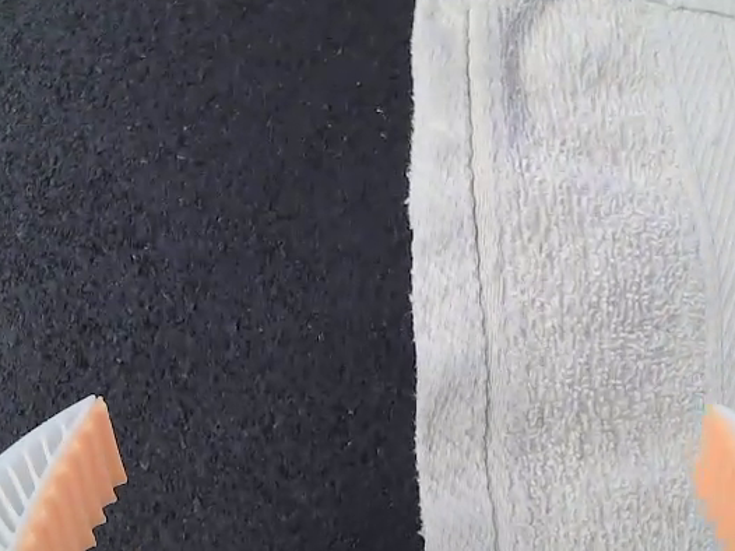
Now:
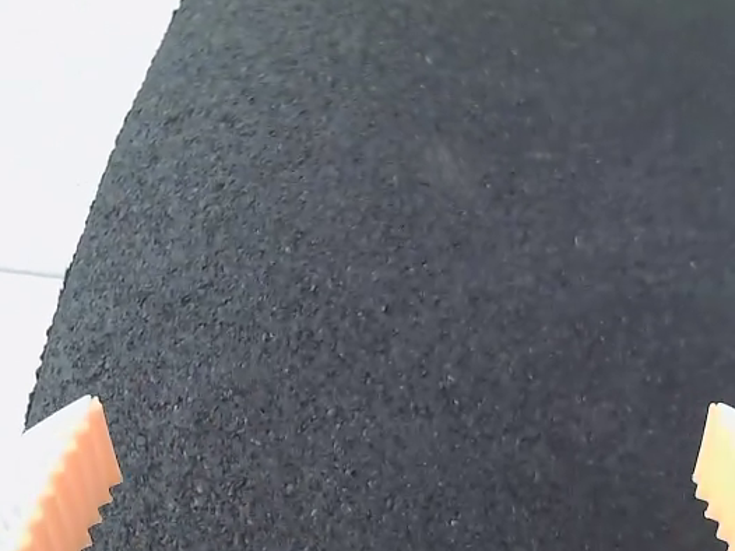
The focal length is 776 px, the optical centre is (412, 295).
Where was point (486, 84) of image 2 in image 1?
[56, 152]
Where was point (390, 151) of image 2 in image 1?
out of view
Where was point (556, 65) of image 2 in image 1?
[165, 79]
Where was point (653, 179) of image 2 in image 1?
[313, 287]
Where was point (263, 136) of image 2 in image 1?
out of view
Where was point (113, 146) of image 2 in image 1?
out of view
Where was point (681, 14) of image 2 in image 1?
out of view
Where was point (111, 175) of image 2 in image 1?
out of view
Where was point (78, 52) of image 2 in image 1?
out of view
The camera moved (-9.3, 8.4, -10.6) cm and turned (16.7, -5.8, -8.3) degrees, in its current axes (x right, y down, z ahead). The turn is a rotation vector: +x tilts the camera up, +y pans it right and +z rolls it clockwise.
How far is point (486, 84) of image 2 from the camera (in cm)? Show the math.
In image 1: (56, 152)
Lens distortion: too large to triangulate
Depth by eye ≈ 28.0 cm
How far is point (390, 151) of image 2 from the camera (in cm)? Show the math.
In image 1: out of view, so can't triangulate
Depth by eye ≈ 26.4 cm
